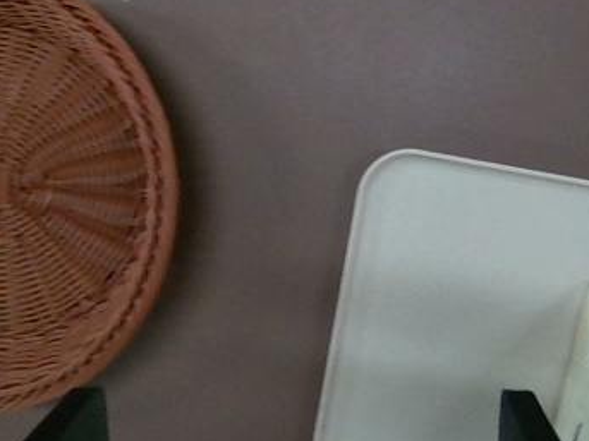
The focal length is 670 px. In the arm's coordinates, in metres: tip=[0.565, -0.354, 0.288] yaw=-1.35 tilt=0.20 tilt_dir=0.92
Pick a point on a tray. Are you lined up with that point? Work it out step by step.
Tray: at (457, 313)
Spot straight below the gripper: (393, 255)
Offset right in the picture ≈ 0.042 m
Offset up in the picture ≈ -0.038 m
Picture right, in the arm's axes = (cos(yaw), sin(yaw)) = (cos(-1.35), sin(-1.35)) = (0.219, -0.976)
Picture up, in the arm's axes = (-sin(yaw), cos(yaw)) = (0.976, 0.219)
Move = offset right × picture right + offset up × picture up = 0.042 × (0.219, -0.976) + (-0.038) × (0.976, 0.219) = (-0.028, -0.049) m
Target = tip + move = (0.565, -0.354) + (-0.028, -0.049) = (0.537, -0.403) m
Distance to move = √((-0.028)² + (-0.049)²) = 0.056 m
Lined up (within 0.02 m)? 0.056 ≥ 0.02, so no
